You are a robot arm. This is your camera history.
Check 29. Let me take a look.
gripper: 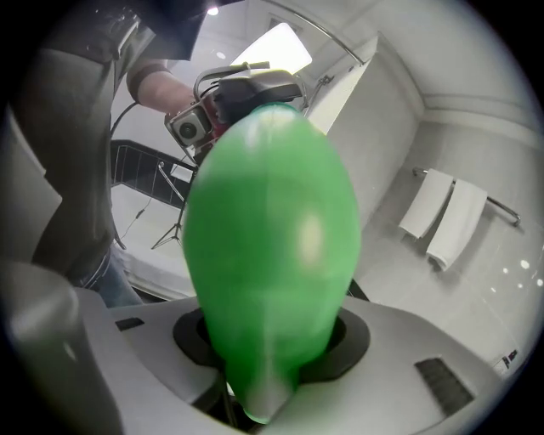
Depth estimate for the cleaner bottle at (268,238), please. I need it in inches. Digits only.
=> 1.8
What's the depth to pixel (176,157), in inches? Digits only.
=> 38.6
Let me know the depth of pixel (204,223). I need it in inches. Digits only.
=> 2.0
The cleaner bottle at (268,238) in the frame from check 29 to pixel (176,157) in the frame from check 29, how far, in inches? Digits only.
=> 56.3
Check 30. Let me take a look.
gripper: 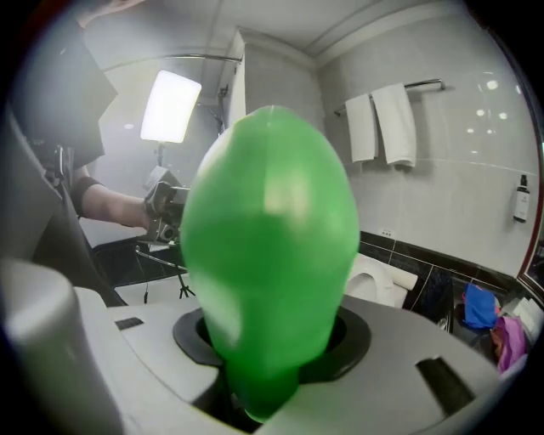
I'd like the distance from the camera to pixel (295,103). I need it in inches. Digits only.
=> 23.9
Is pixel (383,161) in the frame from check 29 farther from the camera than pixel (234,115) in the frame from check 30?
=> no
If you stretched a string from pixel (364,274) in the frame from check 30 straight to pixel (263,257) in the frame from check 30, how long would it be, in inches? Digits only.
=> 26.3
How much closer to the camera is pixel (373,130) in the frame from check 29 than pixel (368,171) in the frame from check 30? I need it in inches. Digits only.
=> 5.0
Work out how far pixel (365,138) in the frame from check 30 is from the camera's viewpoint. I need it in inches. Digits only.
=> 19.3
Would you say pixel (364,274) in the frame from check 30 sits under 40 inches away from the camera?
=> yes
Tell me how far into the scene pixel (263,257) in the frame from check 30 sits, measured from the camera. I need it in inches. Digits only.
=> 1.7
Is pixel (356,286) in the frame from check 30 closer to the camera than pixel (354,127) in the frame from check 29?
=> no
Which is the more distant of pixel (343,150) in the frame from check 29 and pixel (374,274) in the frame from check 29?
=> pixel (374,274) in the frame from check 29
